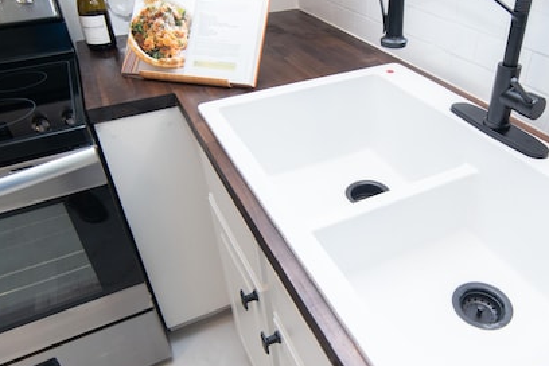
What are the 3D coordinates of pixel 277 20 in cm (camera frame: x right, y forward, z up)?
(2, 168, 65)

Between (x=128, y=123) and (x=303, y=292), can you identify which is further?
(x=128, y=123)

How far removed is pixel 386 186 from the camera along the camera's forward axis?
1.06 meters

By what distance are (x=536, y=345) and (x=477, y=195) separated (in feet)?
1.37

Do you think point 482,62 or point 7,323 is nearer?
point 482,62

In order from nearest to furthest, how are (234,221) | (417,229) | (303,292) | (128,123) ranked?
(303,292) < (417,229) < (234,221) < (128,123)

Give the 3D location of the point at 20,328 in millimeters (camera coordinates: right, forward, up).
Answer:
(-656, 1198, -380)

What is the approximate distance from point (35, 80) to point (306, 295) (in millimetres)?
1059

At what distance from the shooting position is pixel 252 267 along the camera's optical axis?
913mm

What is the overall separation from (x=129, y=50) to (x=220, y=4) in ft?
0.92

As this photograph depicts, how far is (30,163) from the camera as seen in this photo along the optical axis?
0.95m

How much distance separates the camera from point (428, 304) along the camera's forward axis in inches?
28.8

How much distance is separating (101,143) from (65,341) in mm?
594

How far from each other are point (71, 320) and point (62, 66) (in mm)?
725

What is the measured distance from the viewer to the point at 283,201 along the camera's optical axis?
2.33ft

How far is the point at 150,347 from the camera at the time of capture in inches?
57.2

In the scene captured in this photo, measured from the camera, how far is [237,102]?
1037 millimetres

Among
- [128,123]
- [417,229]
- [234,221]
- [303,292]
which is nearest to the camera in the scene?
[303,292]

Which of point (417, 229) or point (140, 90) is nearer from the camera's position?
point (417, 229)

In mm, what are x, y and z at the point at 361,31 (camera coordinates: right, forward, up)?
(296, 1401, 512)

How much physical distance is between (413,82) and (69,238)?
0.95m

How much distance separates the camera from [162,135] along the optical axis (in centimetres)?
117

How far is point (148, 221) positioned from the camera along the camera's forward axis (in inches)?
51.1
